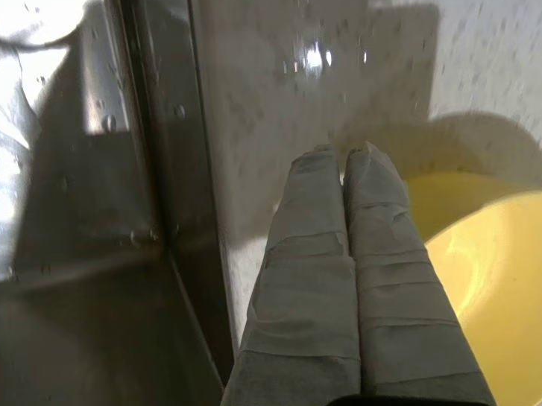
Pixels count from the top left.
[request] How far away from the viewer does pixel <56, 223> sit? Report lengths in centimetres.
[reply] approximately 39.1 centimetres
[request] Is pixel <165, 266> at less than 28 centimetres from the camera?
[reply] no
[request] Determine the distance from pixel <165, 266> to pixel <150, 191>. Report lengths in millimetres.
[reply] approximately 66 millimetres
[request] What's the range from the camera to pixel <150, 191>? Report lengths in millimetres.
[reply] approximately 402 millimetres
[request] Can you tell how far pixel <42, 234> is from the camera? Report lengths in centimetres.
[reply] approximately 39.2 centimetres
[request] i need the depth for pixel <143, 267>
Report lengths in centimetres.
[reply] approximately 41.5 centimetres
